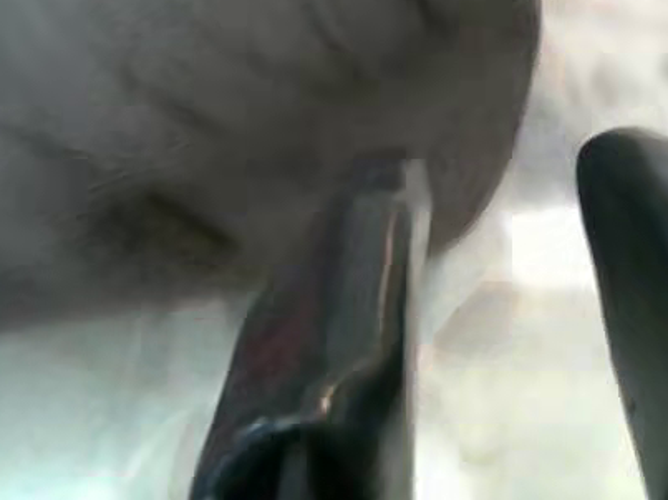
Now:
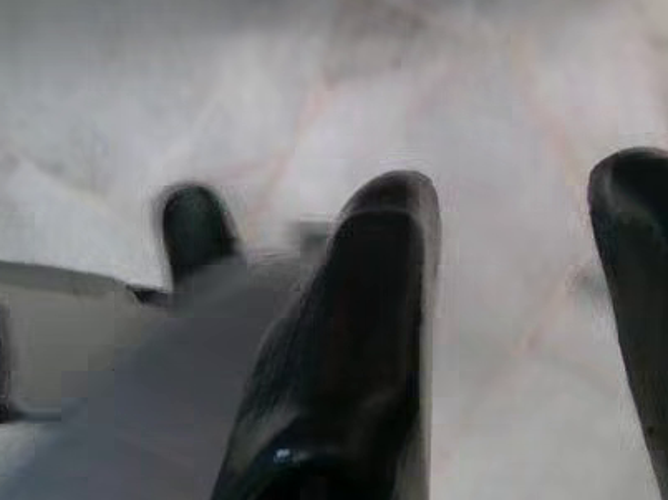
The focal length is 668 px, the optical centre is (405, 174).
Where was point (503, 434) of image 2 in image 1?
out of view
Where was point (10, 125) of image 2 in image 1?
out of view
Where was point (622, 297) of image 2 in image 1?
on the gripper
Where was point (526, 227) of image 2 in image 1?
out of view
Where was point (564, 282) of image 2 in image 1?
out of view
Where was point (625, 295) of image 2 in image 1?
on the gripper
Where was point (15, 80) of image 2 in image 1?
out of view
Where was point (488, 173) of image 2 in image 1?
out of view
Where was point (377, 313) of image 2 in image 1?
on the gripper
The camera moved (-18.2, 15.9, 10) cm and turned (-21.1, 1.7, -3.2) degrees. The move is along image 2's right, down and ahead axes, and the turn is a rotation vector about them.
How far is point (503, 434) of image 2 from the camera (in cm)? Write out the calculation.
Same point in image 1: out of view, so can't triangulate
Depth ≈ 61.2 cm
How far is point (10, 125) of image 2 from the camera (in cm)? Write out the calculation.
Same point in image 1: out of view, so can't triangulate
Depth ≈ 64.6 cm
